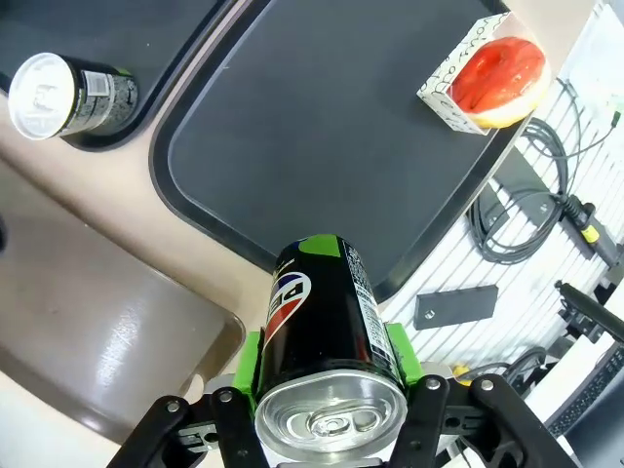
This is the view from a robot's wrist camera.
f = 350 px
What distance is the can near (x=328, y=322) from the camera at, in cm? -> Approximately 11.7 cm
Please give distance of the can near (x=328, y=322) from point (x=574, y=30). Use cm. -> Approximately 42.8 cm
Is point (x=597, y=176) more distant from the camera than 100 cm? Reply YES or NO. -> NO
